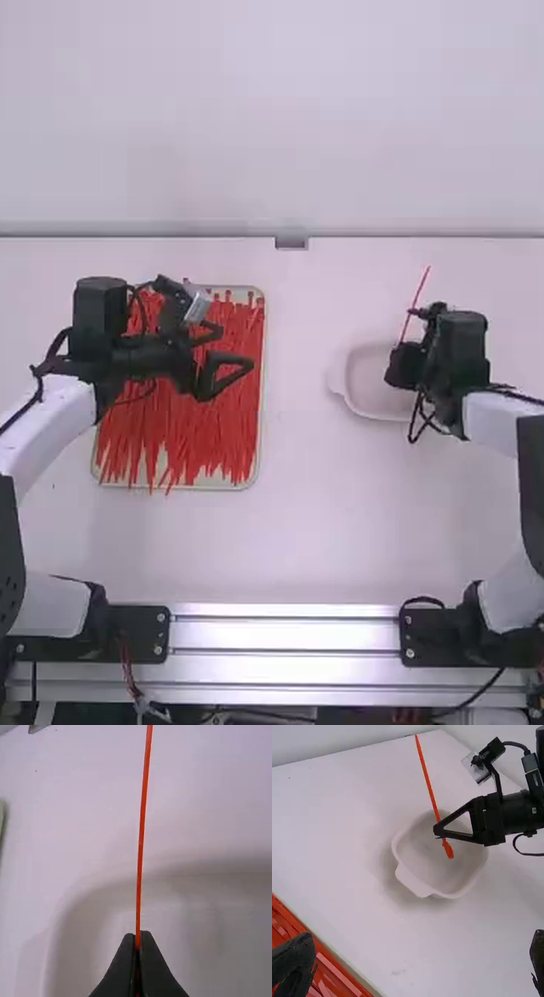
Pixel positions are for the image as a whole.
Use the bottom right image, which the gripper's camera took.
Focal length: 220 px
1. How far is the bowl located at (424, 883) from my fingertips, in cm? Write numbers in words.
twenty-two centimetres
